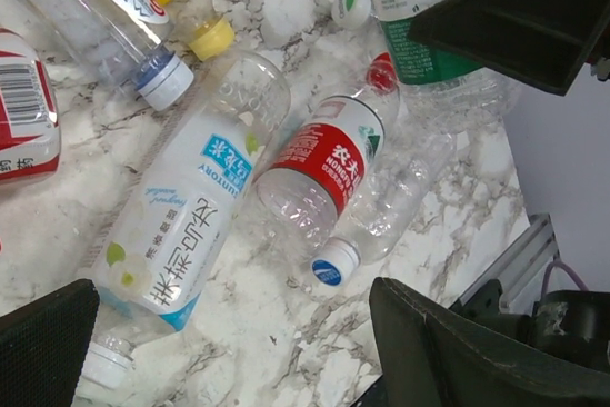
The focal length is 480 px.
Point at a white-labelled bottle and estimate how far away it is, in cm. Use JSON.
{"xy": [148, 264], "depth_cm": 23.7}
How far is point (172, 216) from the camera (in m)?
0.25
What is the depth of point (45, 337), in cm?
11.1
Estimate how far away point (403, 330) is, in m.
0.12
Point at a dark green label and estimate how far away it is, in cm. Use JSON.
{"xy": [426, 66], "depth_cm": 25.7}
